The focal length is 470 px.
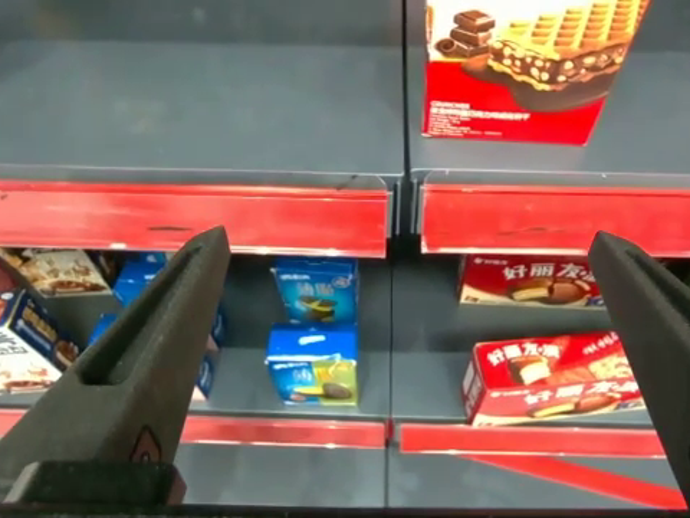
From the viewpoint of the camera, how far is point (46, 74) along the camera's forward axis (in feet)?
1.10

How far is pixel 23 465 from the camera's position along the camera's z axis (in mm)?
66

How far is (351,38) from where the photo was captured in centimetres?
34.1

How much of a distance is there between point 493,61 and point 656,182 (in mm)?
112

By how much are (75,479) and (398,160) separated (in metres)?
0.23

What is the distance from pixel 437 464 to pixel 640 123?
65.9 centimetres

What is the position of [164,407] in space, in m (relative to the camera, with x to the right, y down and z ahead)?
(-0.032, 0.027, 0.087)

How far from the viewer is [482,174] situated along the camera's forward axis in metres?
0.25

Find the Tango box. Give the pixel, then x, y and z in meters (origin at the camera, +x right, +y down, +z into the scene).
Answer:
(532, 65), at (0.092, -0.094, 0.221)

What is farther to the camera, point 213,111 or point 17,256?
point 17,256

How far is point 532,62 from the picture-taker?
0.722ft

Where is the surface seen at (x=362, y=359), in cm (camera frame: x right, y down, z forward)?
(2.5, 13.3, 62.4)

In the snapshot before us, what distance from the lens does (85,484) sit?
0.06m

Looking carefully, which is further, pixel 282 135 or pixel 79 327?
pixel 79 327

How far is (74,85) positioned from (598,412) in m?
0.61

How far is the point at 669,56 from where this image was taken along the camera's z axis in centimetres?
30.6

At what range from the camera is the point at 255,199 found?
264 millimetres
